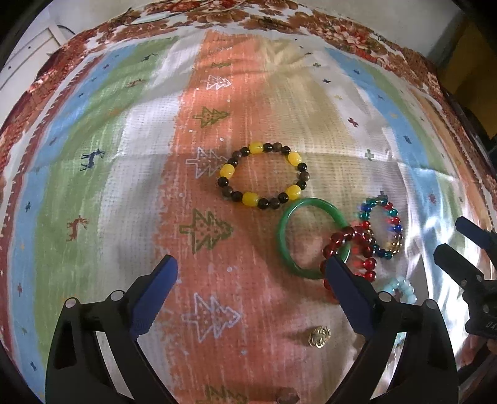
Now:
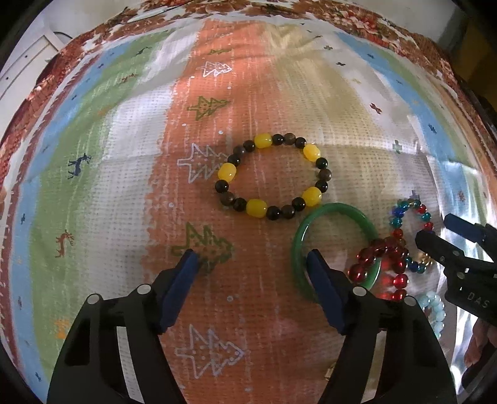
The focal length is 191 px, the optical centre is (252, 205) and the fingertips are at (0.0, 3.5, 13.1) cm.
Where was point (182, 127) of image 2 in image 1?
[189, 132]
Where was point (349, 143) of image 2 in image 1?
[326, 151]
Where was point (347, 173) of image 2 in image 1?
[323, 176]
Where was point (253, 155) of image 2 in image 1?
[248, 159]
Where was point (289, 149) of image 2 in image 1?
[276, 155]
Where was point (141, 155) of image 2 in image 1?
[153, 154]
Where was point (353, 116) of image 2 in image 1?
[331, 129]
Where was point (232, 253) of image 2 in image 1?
[231, 233]
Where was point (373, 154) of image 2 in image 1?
[346, 160]
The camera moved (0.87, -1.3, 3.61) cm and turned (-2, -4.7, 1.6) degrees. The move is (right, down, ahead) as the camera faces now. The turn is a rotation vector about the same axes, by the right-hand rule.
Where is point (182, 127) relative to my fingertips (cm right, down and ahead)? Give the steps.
Same point in image 1: (189, 132)
Lens distortion: large, but it mostly cancels out here
With the camera's turn undone = (189, 132) rotated by (2, 4.7, -1.6) degrees = (203, 128)
Disparity in x = 203 − 182 = 21 px
Pixels from centre = 203 − 252 = -49 px
Depth = (focal length × move right − pixels from centre × move ahead) / disparity = (191 × 0.87 − (-49) × 3.61) / 21 = (166.17 − (-176.89)) / 21 = 343.06 / 21 = 16.3 cm
Right of the camera ≈ -6.7 cm
Down from the camera ≈ -7.4 cm
Offset = (right, down, depth) − fingertips = (-6.7, -7.4, 16.3) − (0.0, 3.5, 13.1) = (-6.7, -10.9, 3.2) cm
Would closing now pinch that exact spot? no
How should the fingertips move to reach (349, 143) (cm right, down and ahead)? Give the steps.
Same point in image 1: (326, 151)
Lens distortion: too large to triangulate
Depth by eye ≈ 15.1 cm
Right of the camera ≈ 8.9 cm
Down from the camera ≈ -5.6 cm
Offset = (right, down, depth) − fingertips = (8.9, -5.6, 15.1) − (0.0, 3.5, 13.1) = (8.9, -9.1, 2.0) cm
Would closing now pinch that exact spot? no
